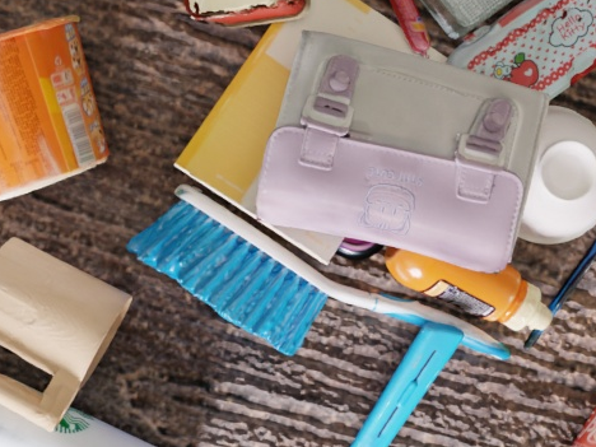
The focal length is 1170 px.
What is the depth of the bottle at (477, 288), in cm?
96.1
